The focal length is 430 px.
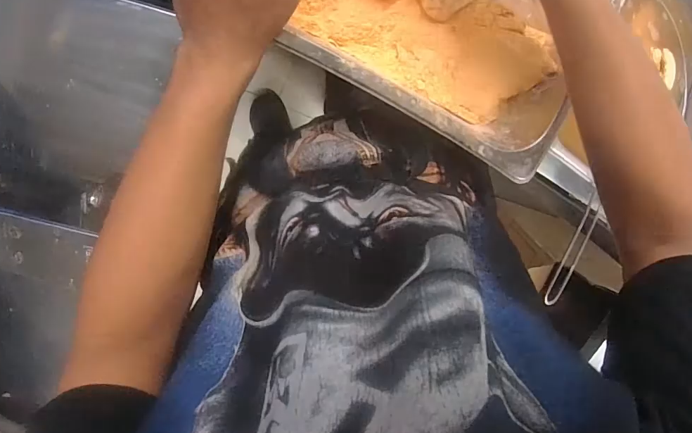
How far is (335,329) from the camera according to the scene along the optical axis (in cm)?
15.0

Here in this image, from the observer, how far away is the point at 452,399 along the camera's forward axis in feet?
0.33

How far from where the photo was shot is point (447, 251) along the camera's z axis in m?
0.18

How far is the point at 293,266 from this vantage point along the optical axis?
21.3 centimetres

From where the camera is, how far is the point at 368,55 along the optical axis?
412mm

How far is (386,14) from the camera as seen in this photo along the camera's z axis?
1.313 ft

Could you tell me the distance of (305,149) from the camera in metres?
0.37

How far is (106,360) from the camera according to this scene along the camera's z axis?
0.24m
